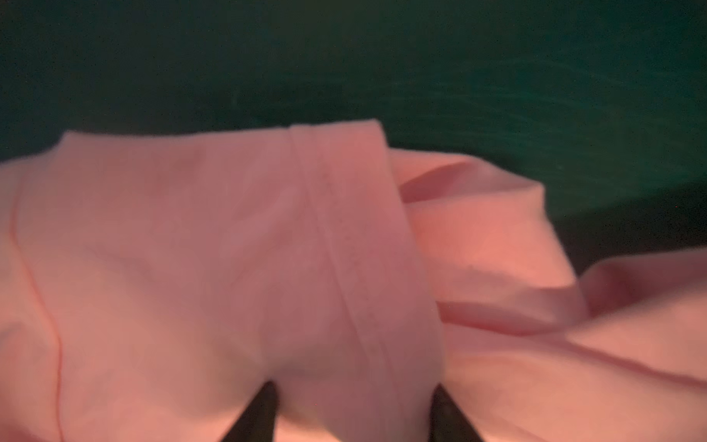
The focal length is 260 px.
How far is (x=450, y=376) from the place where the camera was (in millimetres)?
90

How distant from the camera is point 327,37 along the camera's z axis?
9.2cm

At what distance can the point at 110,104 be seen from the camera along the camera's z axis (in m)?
0.100

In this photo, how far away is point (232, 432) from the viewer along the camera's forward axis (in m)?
0.066

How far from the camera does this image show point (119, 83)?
0.325 feet

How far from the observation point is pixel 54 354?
93mm

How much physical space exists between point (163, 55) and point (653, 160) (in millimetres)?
180

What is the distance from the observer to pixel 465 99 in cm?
9.2

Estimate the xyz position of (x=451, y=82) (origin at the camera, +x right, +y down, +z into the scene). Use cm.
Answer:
(3.4, -4.5, 9.2)

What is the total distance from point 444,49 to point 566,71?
4.1cm

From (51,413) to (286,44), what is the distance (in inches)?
6.14

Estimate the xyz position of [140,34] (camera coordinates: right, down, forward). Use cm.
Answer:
(-7.9, -6.5, 9.6)

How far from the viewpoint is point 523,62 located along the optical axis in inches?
3.49

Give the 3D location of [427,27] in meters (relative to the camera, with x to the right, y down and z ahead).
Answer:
(0.025, -0.062, 0.089)

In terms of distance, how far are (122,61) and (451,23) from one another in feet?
0.397

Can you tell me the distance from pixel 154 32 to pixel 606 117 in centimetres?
16.4

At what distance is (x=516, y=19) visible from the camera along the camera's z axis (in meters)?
0.087

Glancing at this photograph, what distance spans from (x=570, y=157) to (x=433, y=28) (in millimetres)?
65
